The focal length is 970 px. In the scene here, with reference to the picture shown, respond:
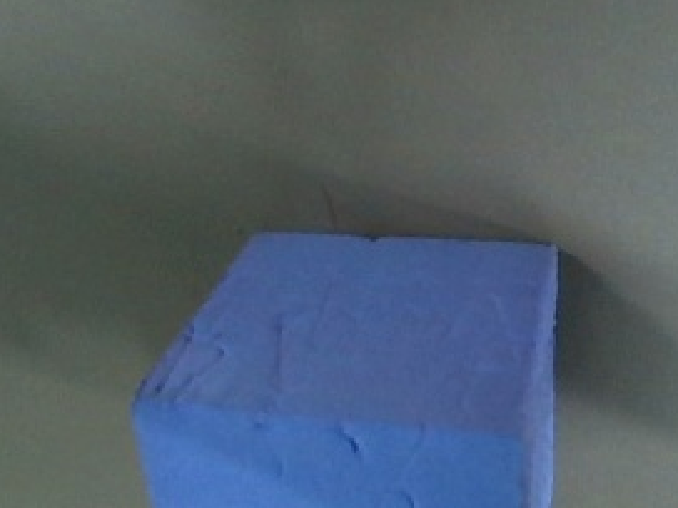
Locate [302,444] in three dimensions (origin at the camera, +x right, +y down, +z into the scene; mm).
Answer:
(-5, 29, 148)

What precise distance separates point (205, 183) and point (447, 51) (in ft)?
0.188

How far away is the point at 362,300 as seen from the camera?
17.1 centimetres

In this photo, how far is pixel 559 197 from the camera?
0.177m

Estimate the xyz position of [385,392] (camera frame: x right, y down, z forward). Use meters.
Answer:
(0.007, 0.021, 0.148)

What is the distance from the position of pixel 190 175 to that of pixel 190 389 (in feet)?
0.186

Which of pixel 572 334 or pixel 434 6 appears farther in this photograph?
pixel 572 334

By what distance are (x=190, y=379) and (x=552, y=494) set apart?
0.093 m

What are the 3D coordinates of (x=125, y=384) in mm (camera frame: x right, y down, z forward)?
(-50, 30, 227)

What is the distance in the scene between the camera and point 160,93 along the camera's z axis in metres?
0.188

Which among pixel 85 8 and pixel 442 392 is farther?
pixel 85 8

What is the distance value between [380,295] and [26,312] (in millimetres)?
96

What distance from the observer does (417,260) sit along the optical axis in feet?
0.593

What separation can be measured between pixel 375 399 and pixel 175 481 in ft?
0.119

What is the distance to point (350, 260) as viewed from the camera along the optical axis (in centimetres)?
18.3

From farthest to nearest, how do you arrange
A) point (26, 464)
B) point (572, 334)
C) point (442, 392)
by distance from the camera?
point (26, 464), point (572, 334), point (442, 392)

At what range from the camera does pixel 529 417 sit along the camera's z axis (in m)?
0.143

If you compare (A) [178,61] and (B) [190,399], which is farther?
(A) [178,61]

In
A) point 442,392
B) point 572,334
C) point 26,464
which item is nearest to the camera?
point 442,392

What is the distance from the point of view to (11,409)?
0.242m

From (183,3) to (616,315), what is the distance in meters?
0.101

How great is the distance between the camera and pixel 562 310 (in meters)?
0.188

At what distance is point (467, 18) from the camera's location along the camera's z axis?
0.165 m
